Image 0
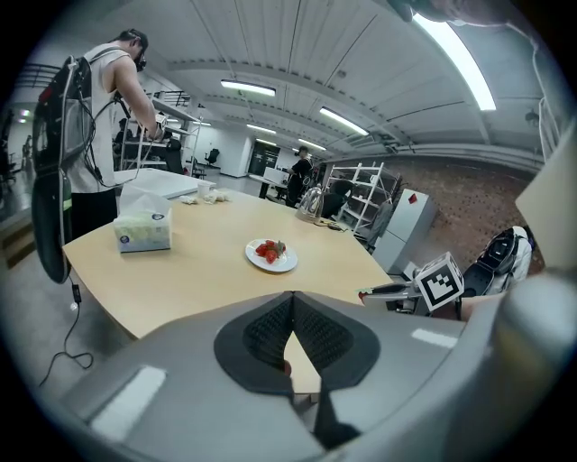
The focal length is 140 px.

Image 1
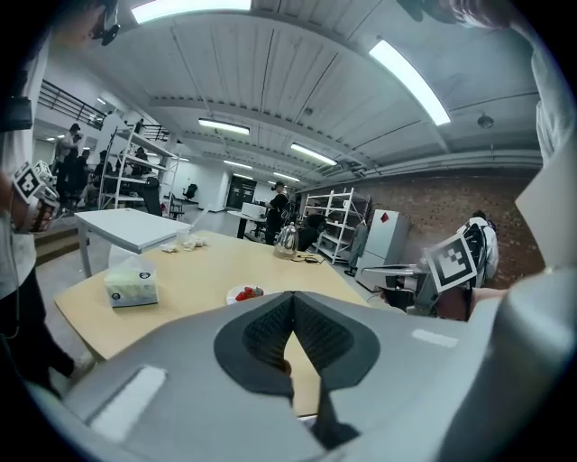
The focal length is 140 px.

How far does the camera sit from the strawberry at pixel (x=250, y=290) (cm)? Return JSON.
{"value_cm": 39.6}
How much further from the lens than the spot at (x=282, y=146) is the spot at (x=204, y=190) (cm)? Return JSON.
{"value_cm": 125.7}
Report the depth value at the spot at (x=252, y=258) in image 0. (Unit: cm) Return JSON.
{"value_cm": 33.5}
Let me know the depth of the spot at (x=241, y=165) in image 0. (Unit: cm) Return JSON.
{"value_cm": 497.7}
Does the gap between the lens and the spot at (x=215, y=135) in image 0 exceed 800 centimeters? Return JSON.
{"value": false}
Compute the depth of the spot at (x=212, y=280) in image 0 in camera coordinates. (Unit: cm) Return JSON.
{"value_cm": 24.3}
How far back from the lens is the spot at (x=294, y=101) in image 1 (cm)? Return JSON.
{"value_cm": 175.8}
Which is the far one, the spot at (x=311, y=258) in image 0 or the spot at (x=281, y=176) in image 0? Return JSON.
{"value": "spot at (x=281, y=176) in image 0"}
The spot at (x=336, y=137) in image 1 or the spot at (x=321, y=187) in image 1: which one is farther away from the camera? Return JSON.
{"value": "spot at (x=321, y=187) in image 1"}
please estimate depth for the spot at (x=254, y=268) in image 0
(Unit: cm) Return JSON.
{"value_cm": 31.9}
